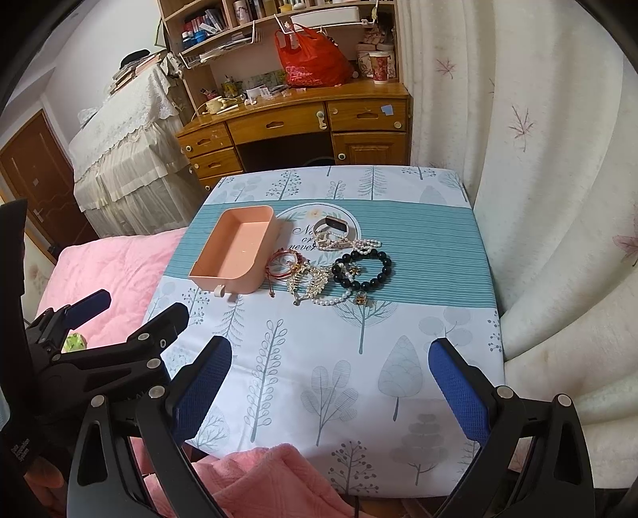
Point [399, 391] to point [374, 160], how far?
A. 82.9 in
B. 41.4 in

B

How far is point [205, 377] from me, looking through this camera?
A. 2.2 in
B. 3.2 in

B

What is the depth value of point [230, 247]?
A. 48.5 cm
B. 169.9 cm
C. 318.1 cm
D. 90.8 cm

A

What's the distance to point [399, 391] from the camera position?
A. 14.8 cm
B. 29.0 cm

B

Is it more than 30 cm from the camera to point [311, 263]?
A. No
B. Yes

B

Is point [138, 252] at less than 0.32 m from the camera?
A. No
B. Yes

A

